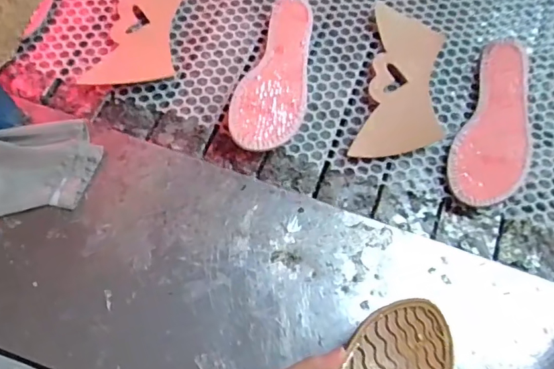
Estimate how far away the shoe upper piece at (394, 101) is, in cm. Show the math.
Endpoints: (386, 5), (357, 158)
Physical size: about 18.6 cm
Size in the image = sqrt((386 - 357)^2 + (158 - 5)^2) = 156 px
Focal length: about 470 px
Depth = focal length * physical size / size in the image = 470 * 18.6 / 156 = 56.0 cm
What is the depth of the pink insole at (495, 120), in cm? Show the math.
Endpoints: (525, 49), (471, 207)
Physical size: about 19.3 cm
Size in the image = sqrt((525 - 471)^2 + (207 - 49)^2) = 167 px
Depth = focal length * physical size / size in the image = 470 * 19.3 / 167 = 54.3 cm
